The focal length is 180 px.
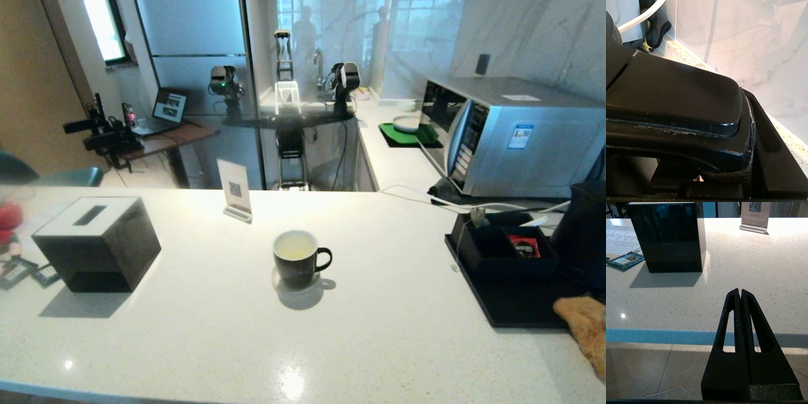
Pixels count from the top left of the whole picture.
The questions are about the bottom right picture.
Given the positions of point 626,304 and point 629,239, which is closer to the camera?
point 626,304

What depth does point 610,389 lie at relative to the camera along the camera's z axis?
123.6cm

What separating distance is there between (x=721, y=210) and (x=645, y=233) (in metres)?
1.87

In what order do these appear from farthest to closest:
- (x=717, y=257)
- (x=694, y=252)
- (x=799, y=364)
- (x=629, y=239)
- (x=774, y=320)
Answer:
(x=799, y=364)
(x=629, y=239)
(x=717, y=257)
(x=694, y=252)
(x=774, y=320)

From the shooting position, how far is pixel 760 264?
1.527ft

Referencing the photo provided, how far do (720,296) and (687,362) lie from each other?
1009 millimetres

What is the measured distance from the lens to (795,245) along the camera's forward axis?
52.6cm

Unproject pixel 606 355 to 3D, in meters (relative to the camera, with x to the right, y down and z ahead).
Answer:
(-0.745, 0.392, 1.412)

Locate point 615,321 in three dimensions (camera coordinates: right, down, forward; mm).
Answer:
(-177, 36, 367)

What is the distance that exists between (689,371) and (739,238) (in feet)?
3.17

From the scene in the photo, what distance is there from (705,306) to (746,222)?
0.45 meters

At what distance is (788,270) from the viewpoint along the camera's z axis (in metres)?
0.43

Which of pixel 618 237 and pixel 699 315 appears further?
pixel 618 237

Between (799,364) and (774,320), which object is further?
(799,364)

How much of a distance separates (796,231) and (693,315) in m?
0.50

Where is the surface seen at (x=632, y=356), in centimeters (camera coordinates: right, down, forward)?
(-54.8, 39.3, 137.8)

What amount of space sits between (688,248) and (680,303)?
13.3 centimetres

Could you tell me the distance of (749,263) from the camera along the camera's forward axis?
472 mm

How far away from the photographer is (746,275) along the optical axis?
1.422ft

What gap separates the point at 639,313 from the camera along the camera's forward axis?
0.38m

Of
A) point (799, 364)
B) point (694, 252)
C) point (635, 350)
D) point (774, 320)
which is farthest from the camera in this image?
point (635, 350)

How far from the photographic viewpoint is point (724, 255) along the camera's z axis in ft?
1.69

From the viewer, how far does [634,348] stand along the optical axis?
4.645 feet
